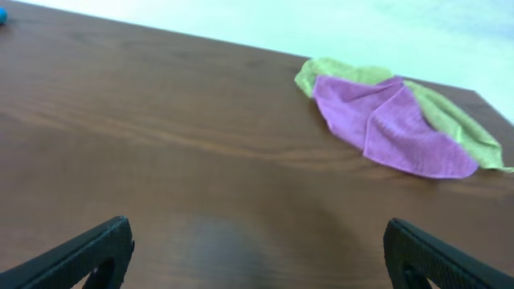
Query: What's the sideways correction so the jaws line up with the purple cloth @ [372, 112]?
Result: Right by 17.7 centimetres.
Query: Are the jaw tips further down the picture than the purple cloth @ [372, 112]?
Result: Yes.
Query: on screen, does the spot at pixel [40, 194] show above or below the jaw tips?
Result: Above.
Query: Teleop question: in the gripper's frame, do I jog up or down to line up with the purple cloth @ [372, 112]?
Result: Down.
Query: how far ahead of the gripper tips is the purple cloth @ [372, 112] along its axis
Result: 31.0 centimetres.
